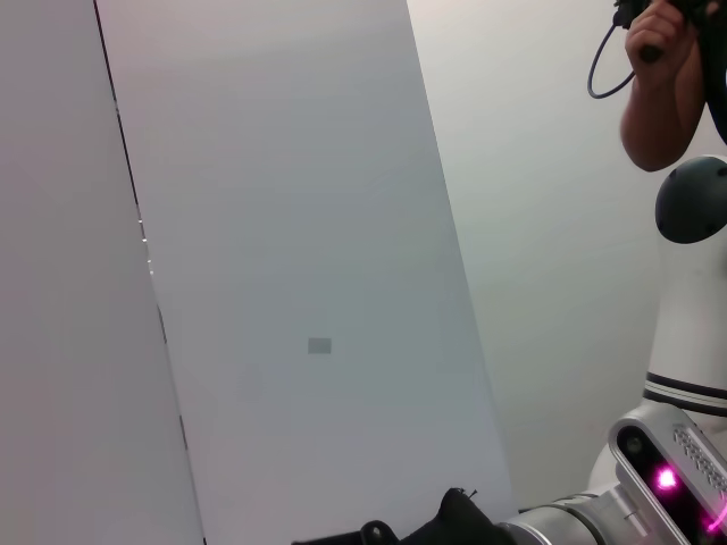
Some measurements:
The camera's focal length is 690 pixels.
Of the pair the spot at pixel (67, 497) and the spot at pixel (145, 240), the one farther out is the spot at pixel (145, 240).
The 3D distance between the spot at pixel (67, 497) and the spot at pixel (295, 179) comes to 0.436 m.
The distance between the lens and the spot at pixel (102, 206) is 0.785 m.
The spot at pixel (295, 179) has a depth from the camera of 0.860 m.
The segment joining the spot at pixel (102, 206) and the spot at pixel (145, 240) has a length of 0.083 m.
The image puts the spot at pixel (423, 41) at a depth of 1.573 m.
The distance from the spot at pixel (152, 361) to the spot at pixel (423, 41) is 1.060 m.
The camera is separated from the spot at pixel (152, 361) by 0.816 m.
